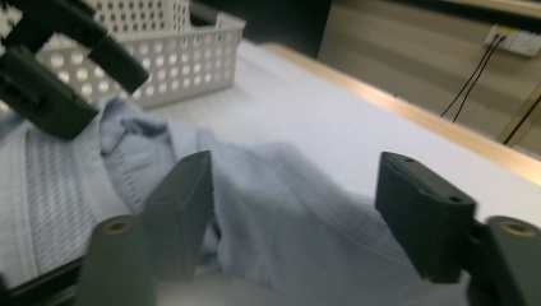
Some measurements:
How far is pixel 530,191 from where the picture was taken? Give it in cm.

About 27.4 centimeters

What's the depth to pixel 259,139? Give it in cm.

About 30.0 centimeters

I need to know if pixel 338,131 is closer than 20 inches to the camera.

Yep

